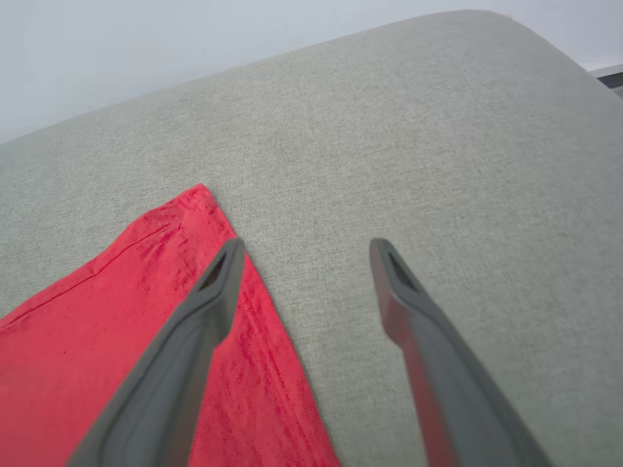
From the lens, pixel (238, 216) is about 24.1 centimeters away.
The camera sees pixel (349, 79) at a depth of 32.3 centimeters.
Relative to the camera, pixel (0, 111) sits at a depth of 57.8 centimeters.
Between pixel (106, 104) and pixel (588, 200), the one closer to the camera is pixel (588, 200).
